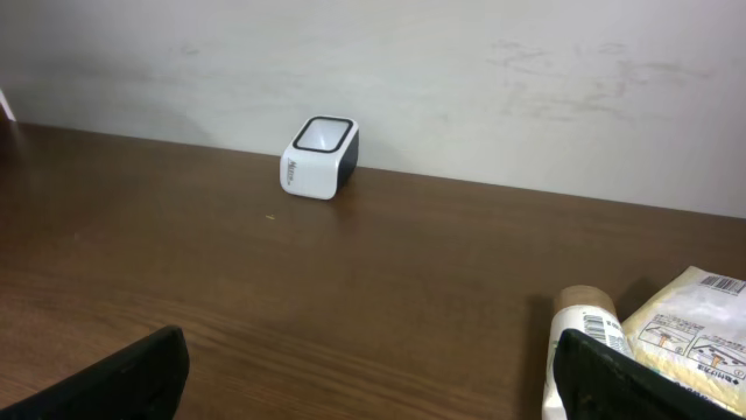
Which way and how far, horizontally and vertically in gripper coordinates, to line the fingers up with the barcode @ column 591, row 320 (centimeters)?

16.4 cm to the right and 12.0 cm down

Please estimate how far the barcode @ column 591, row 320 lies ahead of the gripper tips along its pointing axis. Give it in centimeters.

About 14.9 cm

